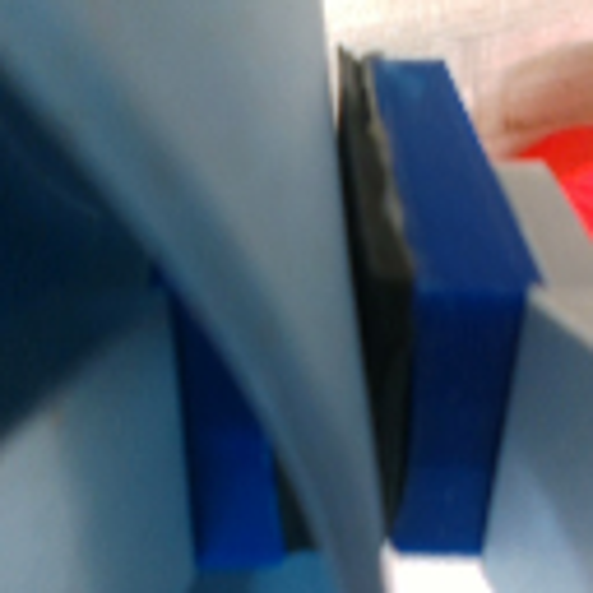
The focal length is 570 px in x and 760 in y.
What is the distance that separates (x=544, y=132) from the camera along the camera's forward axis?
0.27m

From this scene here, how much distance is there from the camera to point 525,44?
25.5 cm

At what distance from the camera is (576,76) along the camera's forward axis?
10.15 inches

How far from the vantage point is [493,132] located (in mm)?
268

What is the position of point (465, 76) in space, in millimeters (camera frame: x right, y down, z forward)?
(76, -74, 259)

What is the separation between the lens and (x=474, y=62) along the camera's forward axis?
0.26m

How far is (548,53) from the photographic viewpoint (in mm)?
256

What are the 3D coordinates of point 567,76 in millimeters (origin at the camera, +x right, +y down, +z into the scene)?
(121, -73, 258)

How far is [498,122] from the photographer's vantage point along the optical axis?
267 mm

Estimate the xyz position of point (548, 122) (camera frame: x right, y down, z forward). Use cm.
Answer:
(11.6, -6.0, 26.7)

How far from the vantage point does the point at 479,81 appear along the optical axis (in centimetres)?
26.0

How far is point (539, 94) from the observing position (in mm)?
262
